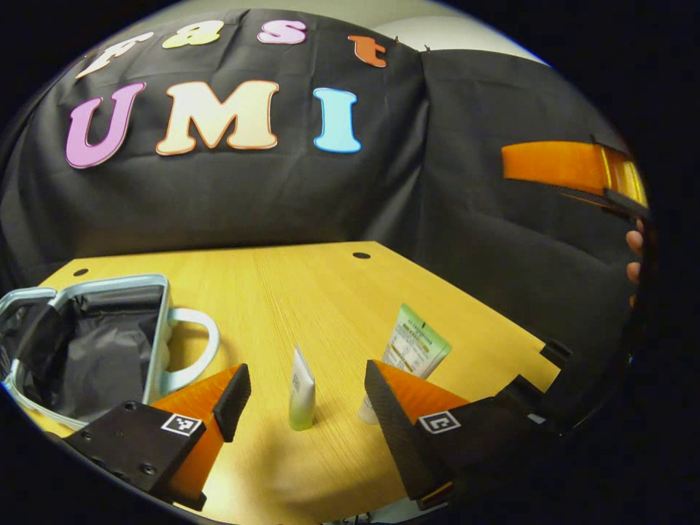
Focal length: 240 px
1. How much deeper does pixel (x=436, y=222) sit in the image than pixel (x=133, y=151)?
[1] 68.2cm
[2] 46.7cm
[2]
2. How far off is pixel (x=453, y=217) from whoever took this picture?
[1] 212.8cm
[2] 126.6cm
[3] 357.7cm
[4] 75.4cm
[4]
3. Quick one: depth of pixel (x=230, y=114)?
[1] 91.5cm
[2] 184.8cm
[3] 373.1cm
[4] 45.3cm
[4]
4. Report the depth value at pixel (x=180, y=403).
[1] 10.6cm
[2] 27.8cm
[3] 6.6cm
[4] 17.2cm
[3]
